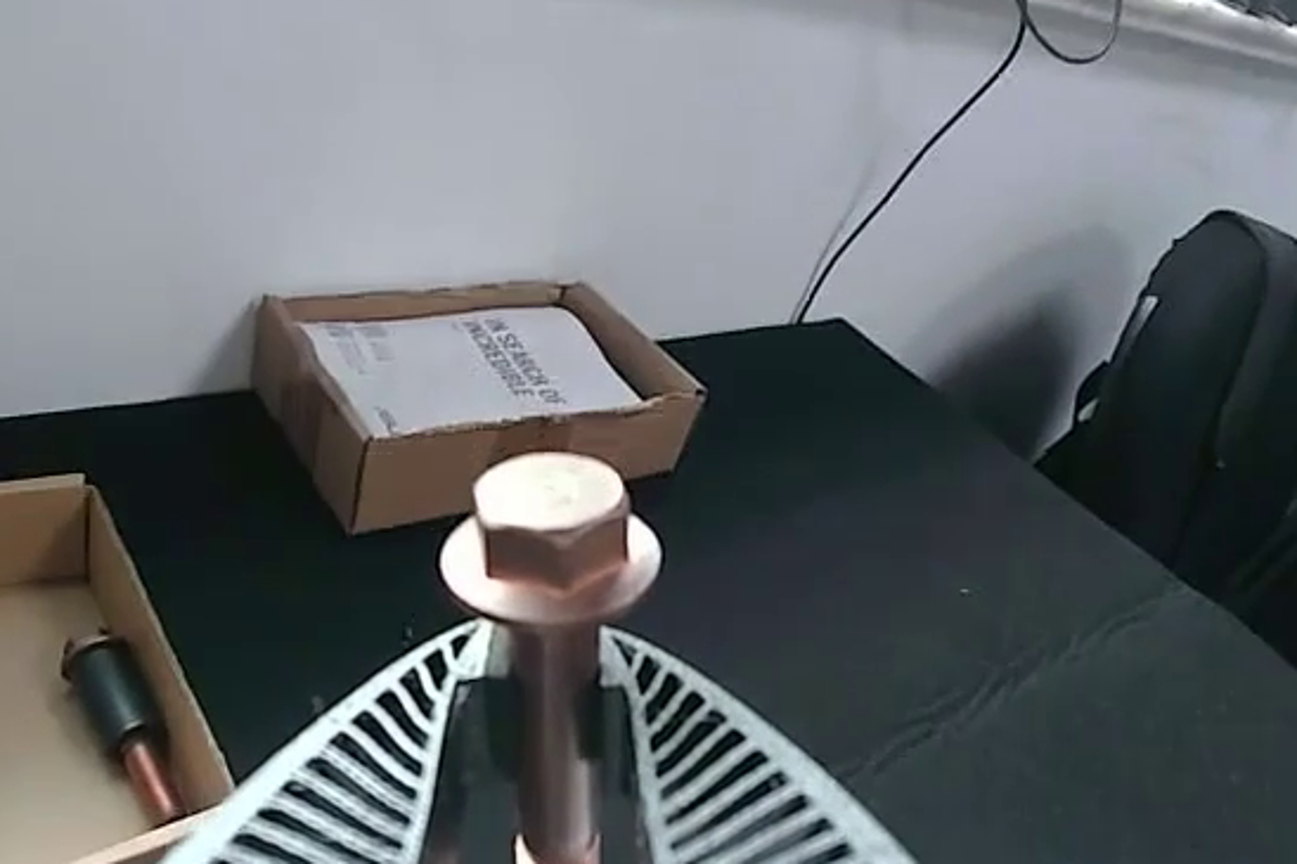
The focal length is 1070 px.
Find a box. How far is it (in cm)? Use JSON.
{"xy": [377, 484], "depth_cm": 45.1}
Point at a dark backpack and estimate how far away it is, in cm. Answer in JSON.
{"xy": [1182, 448], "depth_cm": 88.2}
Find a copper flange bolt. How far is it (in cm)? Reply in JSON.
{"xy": [550, 559], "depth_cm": 10.7}
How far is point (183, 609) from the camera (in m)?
0.42
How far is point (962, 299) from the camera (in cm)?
88.2
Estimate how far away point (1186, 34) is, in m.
0.83
